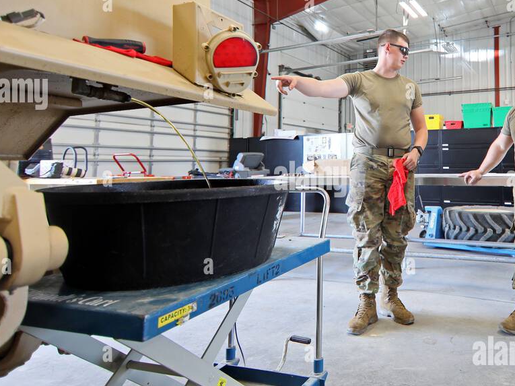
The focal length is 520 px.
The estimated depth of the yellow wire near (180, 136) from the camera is one hundred fifty centimetres.
